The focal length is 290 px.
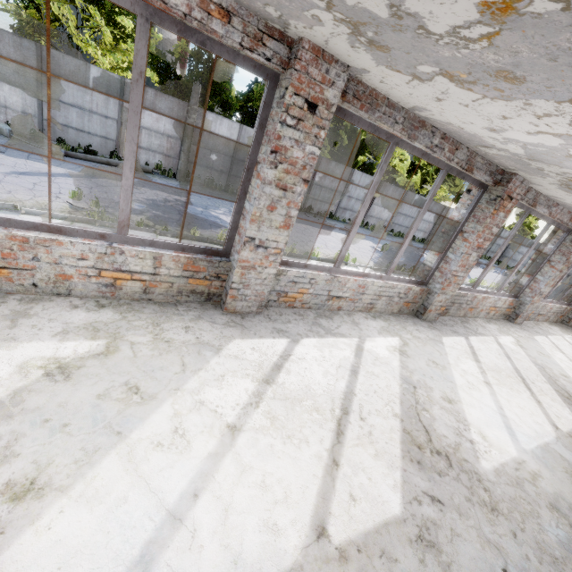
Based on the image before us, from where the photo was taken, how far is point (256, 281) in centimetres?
395

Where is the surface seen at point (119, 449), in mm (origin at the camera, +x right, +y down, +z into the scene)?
(-1211, 1185, 2078)

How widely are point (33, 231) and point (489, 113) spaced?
4.71 m

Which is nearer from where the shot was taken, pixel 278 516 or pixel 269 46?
pixel 278 516

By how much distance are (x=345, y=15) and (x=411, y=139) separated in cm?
236

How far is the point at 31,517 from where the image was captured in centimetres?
163

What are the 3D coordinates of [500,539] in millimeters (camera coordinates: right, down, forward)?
(1843, 2182, 2463)

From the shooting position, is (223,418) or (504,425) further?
(504,425)

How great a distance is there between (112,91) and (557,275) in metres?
18.8

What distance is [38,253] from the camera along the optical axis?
2918mm

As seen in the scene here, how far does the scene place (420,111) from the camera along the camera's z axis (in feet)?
11.8

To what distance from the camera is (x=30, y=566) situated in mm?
1471

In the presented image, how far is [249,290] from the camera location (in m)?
3.99

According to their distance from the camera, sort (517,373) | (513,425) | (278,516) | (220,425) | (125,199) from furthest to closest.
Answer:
(517,373) → (513,425) → (125,199) → (220,425) → (278,516)

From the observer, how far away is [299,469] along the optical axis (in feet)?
7.88

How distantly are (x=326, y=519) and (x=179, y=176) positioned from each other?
16451 mm

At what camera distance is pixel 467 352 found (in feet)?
18.5

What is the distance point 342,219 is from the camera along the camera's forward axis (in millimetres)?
22141

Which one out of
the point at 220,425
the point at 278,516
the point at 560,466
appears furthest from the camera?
the point at 560,466

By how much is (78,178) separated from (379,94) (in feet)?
37.0

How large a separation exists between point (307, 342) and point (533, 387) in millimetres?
4534

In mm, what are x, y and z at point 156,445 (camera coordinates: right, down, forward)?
(-988, 1220, 2188)

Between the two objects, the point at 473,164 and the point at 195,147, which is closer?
the point at 473,164
